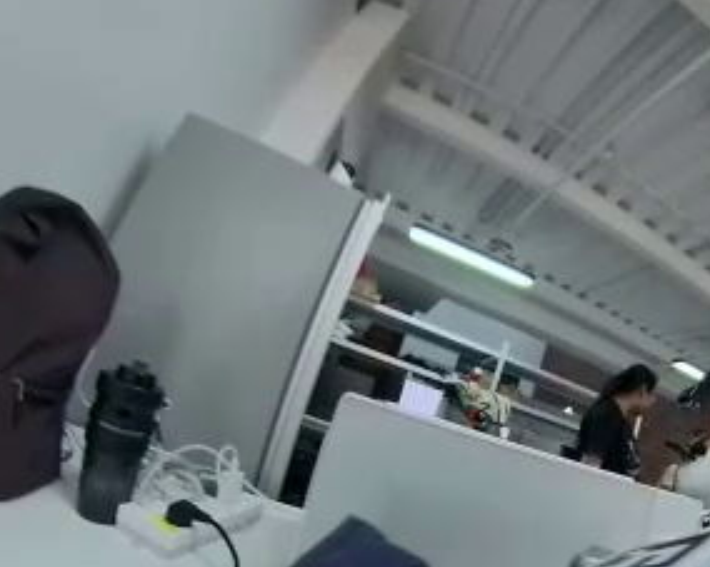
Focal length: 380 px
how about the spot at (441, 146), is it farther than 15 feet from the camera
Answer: No.
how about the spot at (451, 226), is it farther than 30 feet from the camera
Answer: No.
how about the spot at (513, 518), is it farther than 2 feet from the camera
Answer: No.
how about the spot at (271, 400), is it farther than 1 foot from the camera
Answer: Yes.
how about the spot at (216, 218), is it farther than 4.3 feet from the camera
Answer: No.
